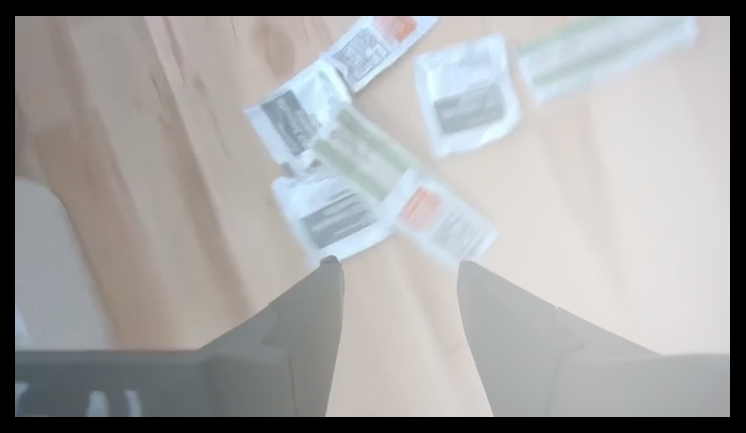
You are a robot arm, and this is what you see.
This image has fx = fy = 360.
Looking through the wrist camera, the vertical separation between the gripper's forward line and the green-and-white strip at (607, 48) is 7.6 cm up.
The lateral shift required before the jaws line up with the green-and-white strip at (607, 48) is 11.6 cm to the right.
